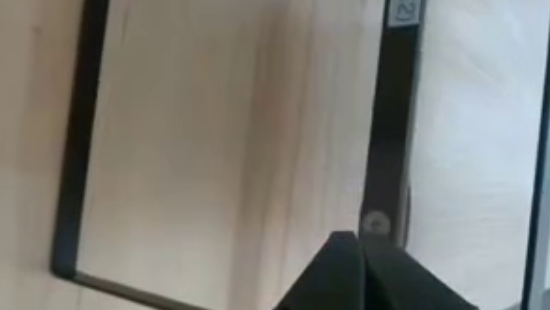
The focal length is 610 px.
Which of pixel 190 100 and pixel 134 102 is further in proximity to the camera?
pixel 190 100

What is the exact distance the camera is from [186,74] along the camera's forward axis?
29.4cm

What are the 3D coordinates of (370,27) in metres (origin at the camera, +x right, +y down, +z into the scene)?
(0.070, -0.093, 0.440)

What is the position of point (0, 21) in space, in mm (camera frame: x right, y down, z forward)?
(-95, -47, 217)

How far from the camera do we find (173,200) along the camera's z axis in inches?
11.54

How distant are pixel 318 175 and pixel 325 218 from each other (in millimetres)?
33

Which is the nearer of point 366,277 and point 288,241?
point 366,277

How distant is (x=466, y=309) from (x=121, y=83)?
21.3 centimetres

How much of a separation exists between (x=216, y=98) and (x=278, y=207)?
0.086 m

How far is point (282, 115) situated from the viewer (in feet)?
1.181

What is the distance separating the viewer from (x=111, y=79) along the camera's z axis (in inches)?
10.15

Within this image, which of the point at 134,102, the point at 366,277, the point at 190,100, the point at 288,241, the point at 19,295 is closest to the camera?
the point at 366,277

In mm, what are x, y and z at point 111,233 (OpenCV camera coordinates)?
(-69, 34, 264)

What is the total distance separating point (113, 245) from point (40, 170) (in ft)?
0.162

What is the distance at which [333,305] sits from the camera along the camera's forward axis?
75 mm

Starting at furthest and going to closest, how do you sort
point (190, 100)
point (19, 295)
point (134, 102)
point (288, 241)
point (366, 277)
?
1. point (288, 241)
2. point (190, 100)
3. point (134, 102)
4. point (19, 295)
5. point (366, 277)

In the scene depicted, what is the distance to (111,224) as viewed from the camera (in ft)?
0.866

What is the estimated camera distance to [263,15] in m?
0.338

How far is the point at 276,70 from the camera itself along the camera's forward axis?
351 millimetres

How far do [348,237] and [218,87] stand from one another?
218 mm

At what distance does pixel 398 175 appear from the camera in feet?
0.484

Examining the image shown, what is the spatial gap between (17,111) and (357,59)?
25.8 centimetres

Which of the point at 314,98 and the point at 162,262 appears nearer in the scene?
the point at 162,262
